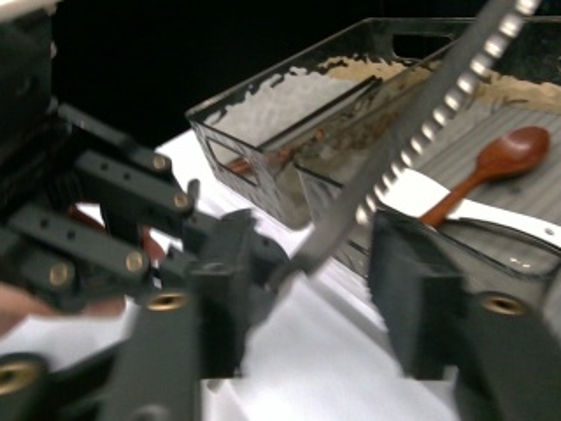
Operator: Which is nearer to us in this shot, the surface at (535, 281) or the surface at (349, 402)? Reply in plain English.
Robot: Should be the surface at (535, 281).
Operator: Estimate the camera's range to the surface at (107, 253). Reply in plain English.
Robot: Looks like 13.1 cm.
Operator: Which is closest to the camera between the surface at (353, 341) and the surface at (560, 51)? Reply in plain English.
Robot: The surface at (353, 341), it seems.
Operator: what depth is the surface at (454, 179) at
Reply in plain English.
Robot: It's 30.6 cm away.
Operator: Estimate the camera's range to the surface at (316, 283). Reply in plain English.
Robot: Looks like 26.5 cm.
Operator: I'm wondering how far the surface at (316, 283) is from the surface at (353, 341). Reply in plain English.
Robot: The distance is about 5.2 cm.
Operator: What's the 3D distance the surface at (535, 281) to the surface at (349, 402)? Reply in plain English.
Robot: Estimated: 11.0 cm.
Operator: How long would a straight line from the surface at (560, 51) to the surface at (107, 253) be? Reply in plain English.
Robot: That's roughly 38.0 cm.
